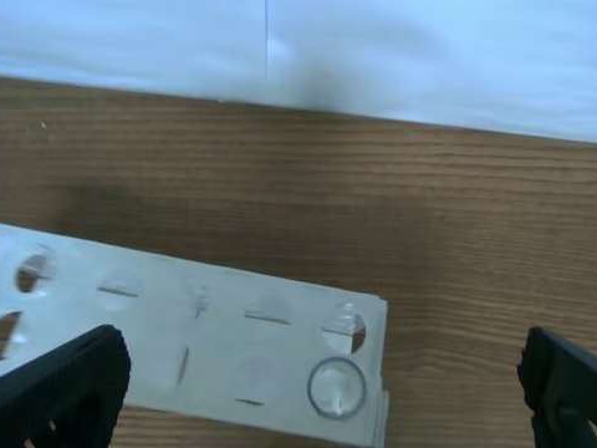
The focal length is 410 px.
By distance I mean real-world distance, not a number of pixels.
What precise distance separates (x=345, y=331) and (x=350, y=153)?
6.68 inches

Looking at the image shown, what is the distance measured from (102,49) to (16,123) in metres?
0.080

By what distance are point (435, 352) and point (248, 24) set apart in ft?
0.750

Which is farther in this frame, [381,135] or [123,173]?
[381,135]

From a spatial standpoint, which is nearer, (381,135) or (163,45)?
(163,45)

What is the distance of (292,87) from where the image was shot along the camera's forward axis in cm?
29.1

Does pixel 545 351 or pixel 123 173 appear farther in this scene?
pixel 123 173

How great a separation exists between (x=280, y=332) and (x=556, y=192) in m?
0.254

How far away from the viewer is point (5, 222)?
261mm

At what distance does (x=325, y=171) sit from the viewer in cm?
28.9

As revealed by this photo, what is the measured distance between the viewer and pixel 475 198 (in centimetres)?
28.7

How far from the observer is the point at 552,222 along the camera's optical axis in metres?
0.283

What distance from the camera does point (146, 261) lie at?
0.525 feet

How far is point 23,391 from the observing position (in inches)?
2.79

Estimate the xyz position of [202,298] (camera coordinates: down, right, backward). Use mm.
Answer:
(28, -36, -156)

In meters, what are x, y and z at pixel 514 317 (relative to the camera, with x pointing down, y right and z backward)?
(0.061, 0.140, -0.253)

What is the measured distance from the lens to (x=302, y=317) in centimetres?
15.6

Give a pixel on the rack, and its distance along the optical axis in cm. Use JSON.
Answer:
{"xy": [151, 336], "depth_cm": 15.5}
